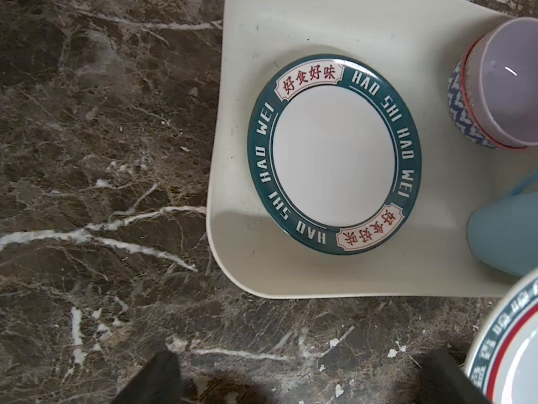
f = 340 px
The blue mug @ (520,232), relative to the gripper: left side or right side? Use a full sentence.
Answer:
Relative to the end effector, the blue mug @ (520,232) falls on the right.
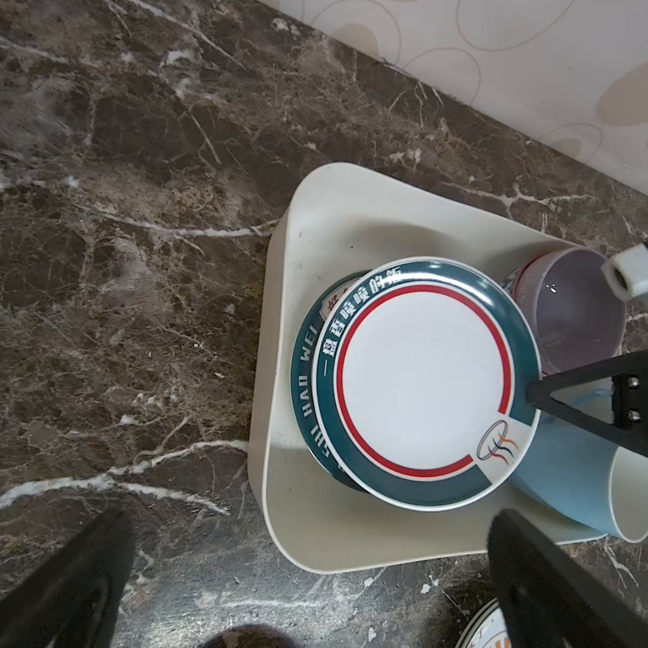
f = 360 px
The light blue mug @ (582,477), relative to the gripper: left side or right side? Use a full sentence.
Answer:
Relative to the end effector, the light blue mug @ (582,477) falls on the right.
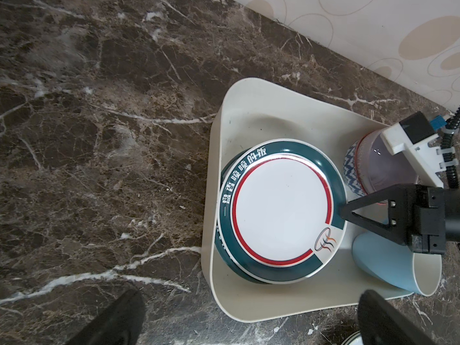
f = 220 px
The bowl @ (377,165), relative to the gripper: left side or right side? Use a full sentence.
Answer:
Relative to the end effector, the bowl @ (377,165) falls on the right.
